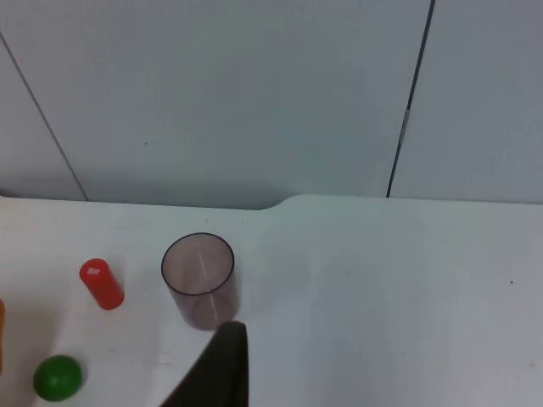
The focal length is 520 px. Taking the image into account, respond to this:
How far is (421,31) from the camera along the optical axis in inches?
18.06

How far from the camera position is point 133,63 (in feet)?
1.705

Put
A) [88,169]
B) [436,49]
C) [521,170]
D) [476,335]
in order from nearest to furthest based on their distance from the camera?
[436,49], [476,335], [521,170], [88,169]

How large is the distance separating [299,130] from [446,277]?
0.235 metres

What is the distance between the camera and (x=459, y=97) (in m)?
0.517

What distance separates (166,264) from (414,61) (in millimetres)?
302

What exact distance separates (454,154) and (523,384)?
9.84 inches

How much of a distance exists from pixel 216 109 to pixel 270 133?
0.216ft

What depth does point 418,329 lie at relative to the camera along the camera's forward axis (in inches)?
21.60

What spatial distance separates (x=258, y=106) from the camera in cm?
55.1

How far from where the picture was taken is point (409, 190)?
0.647 m

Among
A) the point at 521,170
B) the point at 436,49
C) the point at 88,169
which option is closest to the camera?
the point at 436,49

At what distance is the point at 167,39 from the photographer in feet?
1.613

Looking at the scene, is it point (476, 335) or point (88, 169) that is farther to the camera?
point (88, 169)

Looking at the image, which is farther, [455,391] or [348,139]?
[348,139]

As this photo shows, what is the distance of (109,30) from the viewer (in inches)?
19.32

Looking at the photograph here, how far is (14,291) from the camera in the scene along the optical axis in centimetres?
59.7

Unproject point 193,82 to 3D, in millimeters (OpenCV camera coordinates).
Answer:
(-79, -140, 533)

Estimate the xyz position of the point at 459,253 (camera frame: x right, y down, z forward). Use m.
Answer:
(0.221, 0.041, 0.608)

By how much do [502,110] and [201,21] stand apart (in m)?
0.309

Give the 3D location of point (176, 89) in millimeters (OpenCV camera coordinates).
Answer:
(-99, -135, 543)

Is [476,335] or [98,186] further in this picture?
[98,186]

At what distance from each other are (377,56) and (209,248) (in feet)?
0.804
